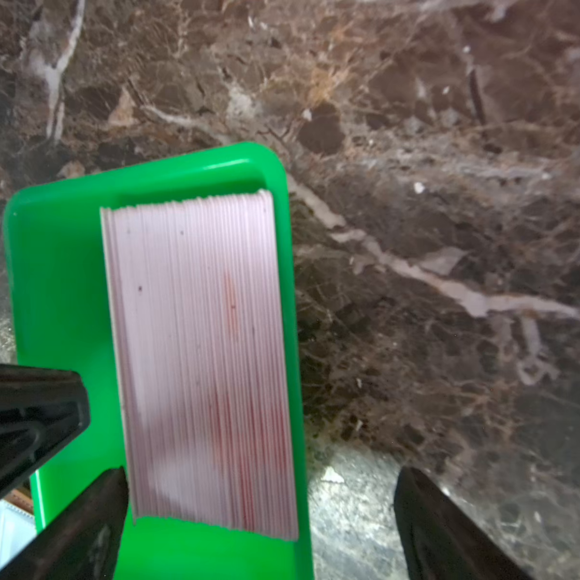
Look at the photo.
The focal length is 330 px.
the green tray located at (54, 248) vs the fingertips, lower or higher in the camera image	higher
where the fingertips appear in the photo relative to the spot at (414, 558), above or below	above
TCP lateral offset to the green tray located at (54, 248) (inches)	left: 3
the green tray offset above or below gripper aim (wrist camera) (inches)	up: 2
